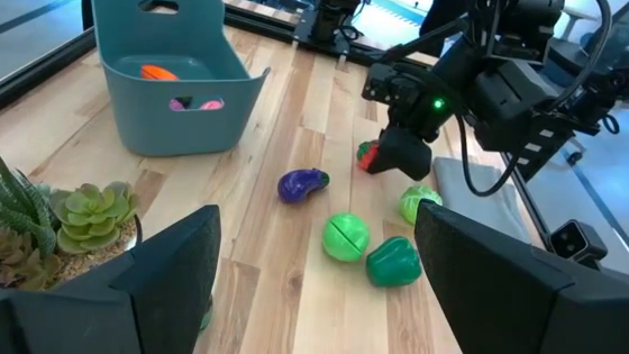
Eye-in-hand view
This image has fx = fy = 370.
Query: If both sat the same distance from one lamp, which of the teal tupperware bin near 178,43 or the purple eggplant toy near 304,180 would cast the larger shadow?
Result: The teal tupperware bin.
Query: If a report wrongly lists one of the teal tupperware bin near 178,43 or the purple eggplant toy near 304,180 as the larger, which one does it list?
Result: The purple eggplant toy.
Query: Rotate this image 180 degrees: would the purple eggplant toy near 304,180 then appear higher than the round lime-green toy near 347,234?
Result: No.
